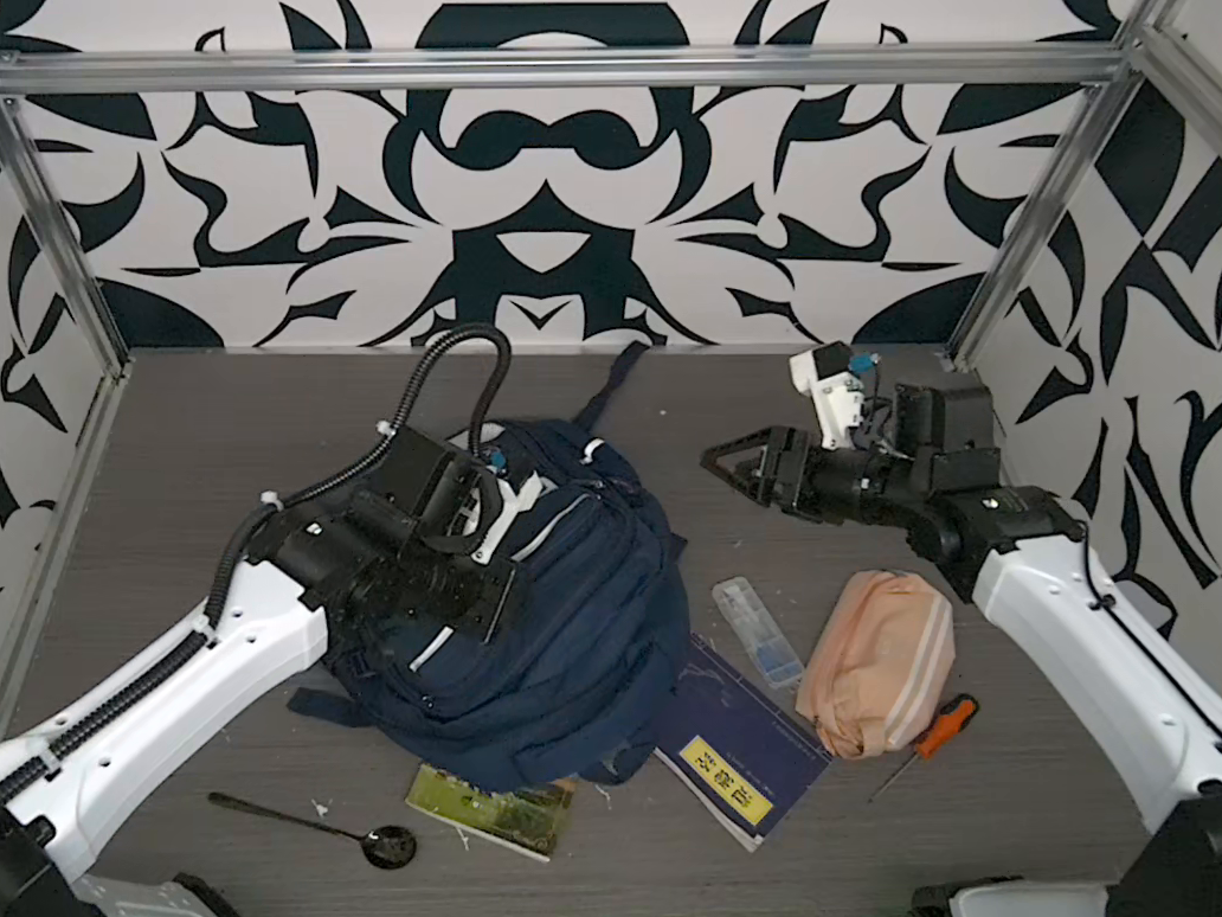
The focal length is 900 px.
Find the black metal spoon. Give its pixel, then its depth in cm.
(393, 847), 80.7 cm
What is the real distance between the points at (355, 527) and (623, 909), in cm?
45.8
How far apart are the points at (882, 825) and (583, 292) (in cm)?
72.6
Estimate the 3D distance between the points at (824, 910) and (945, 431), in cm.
45.5
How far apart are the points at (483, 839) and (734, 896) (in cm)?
23.1
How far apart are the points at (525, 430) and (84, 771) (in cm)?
69.6
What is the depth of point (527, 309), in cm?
124.3
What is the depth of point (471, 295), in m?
1.22
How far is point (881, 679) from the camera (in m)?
0.91
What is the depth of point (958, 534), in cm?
59.5
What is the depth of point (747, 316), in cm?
126.3
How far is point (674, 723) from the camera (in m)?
0.90
